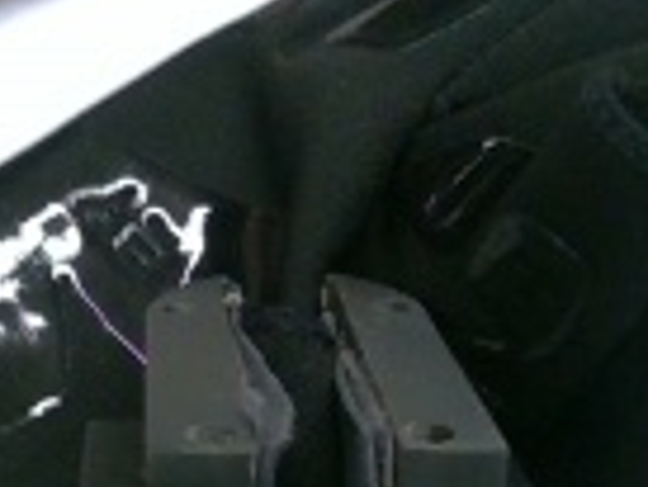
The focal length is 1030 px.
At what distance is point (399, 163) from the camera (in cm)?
10.4

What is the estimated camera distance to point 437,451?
72mm

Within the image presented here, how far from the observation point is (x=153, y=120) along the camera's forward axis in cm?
10.7

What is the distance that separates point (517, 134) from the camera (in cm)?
10.0

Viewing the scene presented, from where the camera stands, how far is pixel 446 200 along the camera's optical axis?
4.01 inches

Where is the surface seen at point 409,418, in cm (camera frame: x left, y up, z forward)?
(-0.6, -1.3, 7.6)

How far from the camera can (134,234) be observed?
0.336 feet

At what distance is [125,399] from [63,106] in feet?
0.199

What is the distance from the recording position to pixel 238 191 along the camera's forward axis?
10.6 centimetres

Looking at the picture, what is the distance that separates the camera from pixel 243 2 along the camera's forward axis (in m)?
0.155

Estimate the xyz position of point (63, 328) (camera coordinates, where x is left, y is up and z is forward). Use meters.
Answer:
(0.025, -0.008, 0.097)

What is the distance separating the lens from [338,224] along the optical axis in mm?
102

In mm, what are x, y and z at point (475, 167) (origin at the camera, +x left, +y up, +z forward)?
(-14, 7, 101)

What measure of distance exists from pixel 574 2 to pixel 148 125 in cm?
4.4

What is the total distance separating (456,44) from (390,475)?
1.89 inches
